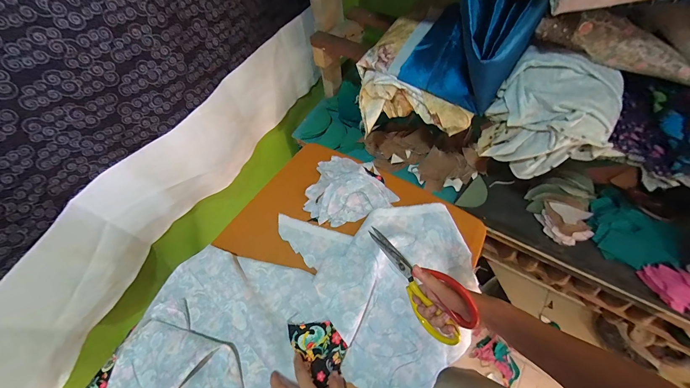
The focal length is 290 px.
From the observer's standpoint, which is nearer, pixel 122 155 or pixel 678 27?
pixel 678 27

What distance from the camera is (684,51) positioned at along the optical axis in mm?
421

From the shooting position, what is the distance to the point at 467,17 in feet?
1.45

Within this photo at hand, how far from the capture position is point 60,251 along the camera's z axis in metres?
0.51

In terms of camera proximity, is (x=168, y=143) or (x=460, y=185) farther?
(x=460, y=185)

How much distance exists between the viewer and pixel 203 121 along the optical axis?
2.056ft

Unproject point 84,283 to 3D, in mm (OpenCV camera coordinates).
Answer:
(-509, 175, 566)

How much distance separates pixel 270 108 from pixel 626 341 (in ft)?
4.63

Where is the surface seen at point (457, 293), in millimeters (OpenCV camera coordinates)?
(153, 136, 396)

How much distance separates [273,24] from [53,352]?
2.667 feet

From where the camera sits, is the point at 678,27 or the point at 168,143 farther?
the point at 168,143

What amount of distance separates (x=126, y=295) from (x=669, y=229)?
1235mm

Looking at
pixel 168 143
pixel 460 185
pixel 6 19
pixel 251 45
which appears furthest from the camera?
pixel 460 185

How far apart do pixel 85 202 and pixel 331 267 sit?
0.46 meters

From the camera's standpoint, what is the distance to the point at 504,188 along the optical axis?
0.73 metres

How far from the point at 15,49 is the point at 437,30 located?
2.093 ft

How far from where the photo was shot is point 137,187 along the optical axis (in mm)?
600

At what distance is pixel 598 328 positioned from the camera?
1.05 metres

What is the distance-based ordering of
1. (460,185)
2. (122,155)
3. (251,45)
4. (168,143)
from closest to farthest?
(122,155), (168,143), (251,45), (460,185)

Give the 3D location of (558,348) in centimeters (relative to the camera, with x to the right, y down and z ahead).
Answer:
(25.1, 18.2, 34.0)

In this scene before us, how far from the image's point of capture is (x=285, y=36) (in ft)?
2.47

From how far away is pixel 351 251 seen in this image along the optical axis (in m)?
0.55

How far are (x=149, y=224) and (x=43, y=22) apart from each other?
0.42 meters
